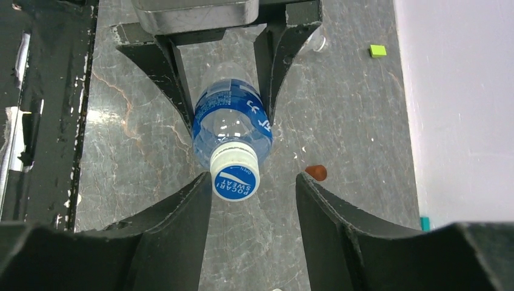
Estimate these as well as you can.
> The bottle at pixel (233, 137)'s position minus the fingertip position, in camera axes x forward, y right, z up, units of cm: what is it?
[3.0, -1.4, 2.3]
